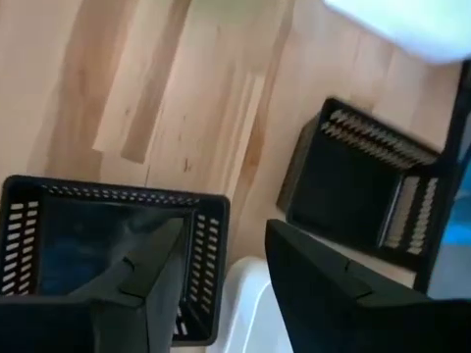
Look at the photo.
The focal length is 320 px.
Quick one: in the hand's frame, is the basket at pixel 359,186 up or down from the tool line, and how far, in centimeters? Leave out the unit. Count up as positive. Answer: -6
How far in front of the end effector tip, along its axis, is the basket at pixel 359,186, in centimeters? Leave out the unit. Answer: 21
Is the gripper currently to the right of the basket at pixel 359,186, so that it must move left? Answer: no
